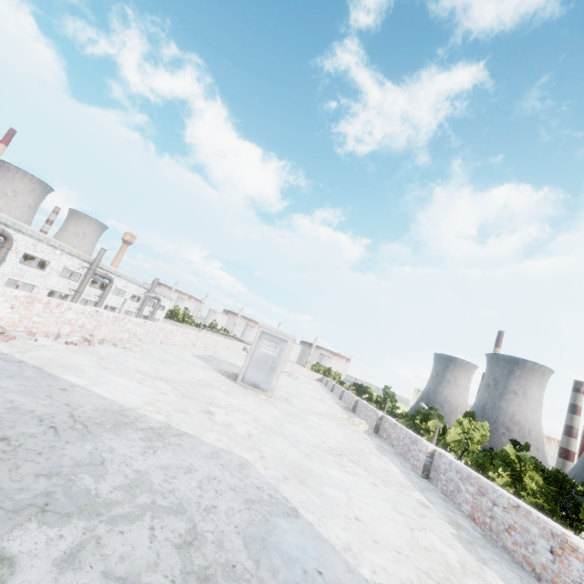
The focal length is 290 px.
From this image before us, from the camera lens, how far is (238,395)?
862 centimetres

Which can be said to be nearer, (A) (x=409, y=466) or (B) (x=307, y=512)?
(B) (x=307, y=512)

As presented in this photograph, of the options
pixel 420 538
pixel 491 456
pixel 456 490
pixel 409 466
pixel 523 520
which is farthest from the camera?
pixel 491 456

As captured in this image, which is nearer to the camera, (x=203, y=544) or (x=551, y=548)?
(x=203, y=544)

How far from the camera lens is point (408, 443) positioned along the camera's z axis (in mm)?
9273

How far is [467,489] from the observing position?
615 cm

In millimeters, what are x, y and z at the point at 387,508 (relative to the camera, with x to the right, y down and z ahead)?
(1521, 3456, 4656)

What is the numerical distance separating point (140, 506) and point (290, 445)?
12.4ft

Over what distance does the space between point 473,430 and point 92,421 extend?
41898 mm

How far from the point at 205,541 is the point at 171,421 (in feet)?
8.36

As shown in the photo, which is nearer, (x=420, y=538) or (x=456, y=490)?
(x=420, y=538)

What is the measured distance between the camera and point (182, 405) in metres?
5.66

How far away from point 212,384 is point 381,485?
5167 mm

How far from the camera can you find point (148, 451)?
348 centimetres

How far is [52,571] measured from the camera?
1.71 m

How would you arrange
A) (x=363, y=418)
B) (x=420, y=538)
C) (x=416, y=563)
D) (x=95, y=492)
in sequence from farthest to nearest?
(x=363, y=418) > (x=420, y=538) > (x=416, y=563) > (x=95, y=492)

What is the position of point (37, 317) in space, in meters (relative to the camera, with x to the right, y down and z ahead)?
(-5.64, 0.56, 6.48)

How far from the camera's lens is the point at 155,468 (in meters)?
3.18

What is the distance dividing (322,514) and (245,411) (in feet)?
12.2

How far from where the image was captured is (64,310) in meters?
7.12

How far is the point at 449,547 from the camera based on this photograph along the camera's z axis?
4.18 m

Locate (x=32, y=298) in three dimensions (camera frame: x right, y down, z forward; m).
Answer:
(-5.51, 0.15, 6.20)

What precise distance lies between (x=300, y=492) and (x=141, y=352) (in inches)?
279
